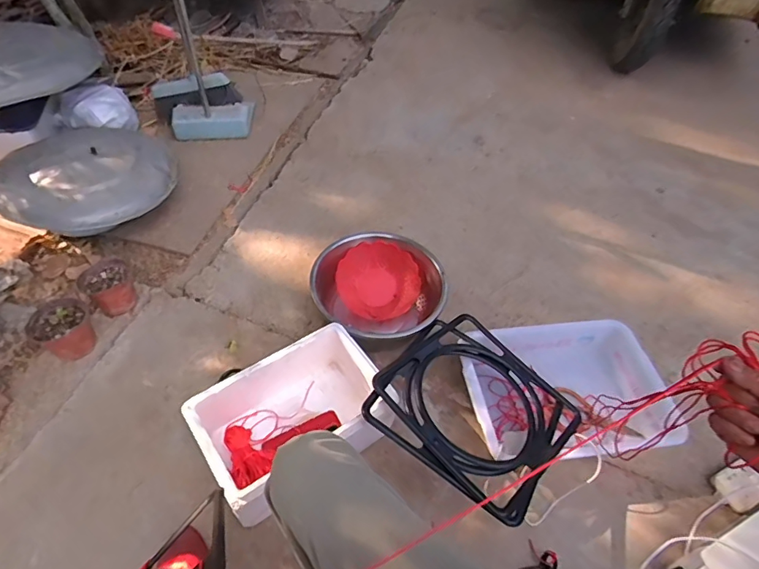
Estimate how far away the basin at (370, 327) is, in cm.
110.4
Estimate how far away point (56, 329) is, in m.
0.99
